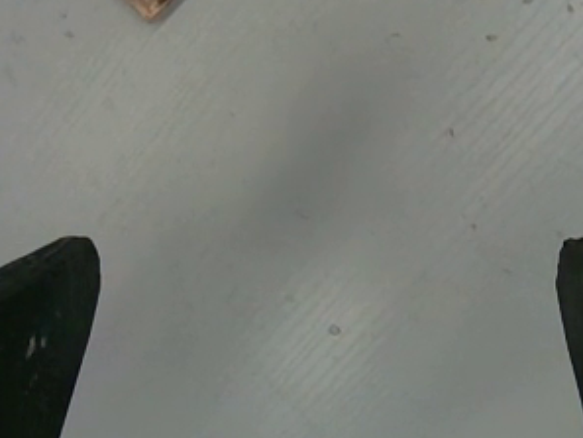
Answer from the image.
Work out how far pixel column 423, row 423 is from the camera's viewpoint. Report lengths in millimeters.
301
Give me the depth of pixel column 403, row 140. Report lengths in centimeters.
27.3
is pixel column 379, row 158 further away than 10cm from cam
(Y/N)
Y
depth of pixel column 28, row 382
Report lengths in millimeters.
124
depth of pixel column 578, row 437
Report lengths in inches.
11.8
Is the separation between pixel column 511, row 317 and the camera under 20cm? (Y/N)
N
